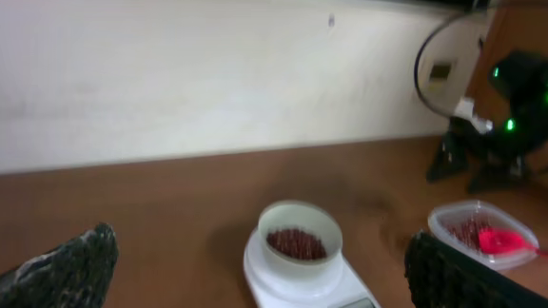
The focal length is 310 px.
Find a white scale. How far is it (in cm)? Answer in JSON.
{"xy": [337, 290], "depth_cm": 41.9}
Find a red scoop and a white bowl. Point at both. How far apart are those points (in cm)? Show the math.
Red scoop: at (499, 240), depth ≈ 50.3 cm
White bowl: at (288, 214), depth ≈ 48.5 cm
Offset across the image ≈ 35.3 cm
Depth offset = 50.3 − 48.5 = 1.8 cm
Straight-line distance = √(offset across the image² + depth offset²) = √(35.3² + 1.8²) = 35.3 cm
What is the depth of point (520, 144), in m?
0.433
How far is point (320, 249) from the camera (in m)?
0.451
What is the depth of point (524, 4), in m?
0.823
